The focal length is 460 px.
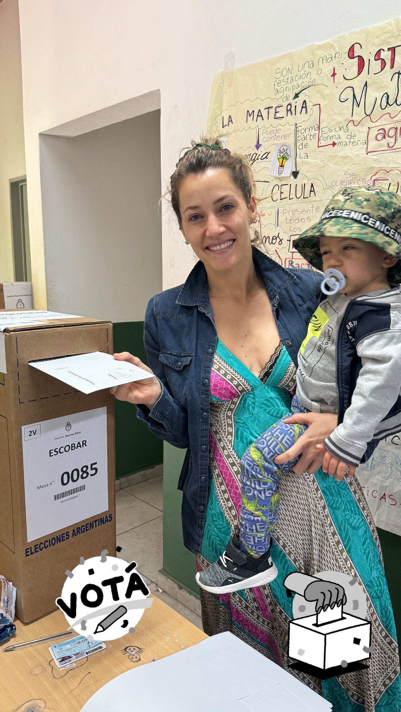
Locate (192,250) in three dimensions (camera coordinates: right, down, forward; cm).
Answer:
(-3, -47, 206)

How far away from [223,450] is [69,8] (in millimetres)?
2684

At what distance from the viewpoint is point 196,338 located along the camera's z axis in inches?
49.2

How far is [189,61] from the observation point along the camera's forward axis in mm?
1918

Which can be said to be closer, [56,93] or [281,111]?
[281,111]

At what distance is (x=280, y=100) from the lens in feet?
5.30

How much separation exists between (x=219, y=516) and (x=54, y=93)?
2.71 m

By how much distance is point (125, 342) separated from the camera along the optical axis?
3575 mm

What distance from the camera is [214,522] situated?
124 cm

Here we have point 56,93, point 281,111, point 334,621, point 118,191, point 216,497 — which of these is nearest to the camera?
point 334,621

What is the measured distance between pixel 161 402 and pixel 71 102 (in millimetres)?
2228

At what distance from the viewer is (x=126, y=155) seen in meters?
3.43

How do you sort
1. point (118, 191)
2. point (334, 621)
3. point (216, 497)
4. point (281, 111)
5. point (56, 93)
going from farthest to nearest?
1. point (118, 191)
2. point (56, 93)
3. point (281, 111)
4. point (216, 497)
5. point (334, 621)

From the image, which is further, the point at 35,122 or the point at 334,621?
the point at 35,122

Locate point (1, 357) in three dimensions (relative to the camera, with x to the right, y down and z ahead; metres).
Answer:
(-0.37, 0.00, 0.85)

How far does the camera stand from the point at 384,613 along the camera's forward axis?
3.49 feet

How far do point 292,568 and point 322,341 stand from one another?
0.56m

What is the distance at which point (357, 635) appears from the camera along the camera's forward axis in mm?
1021

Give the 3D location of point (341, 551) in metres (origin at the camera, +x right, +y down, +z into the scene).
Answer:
(0.32, 0.45, 1.06)

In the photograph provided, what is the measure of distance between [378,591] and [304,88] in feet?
4.96

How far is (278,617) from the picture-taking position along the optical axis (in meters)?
1.16

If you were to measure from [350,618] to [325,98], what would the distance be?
4.90ft

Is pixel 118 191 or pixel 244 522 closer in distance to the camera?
pixel 244 522
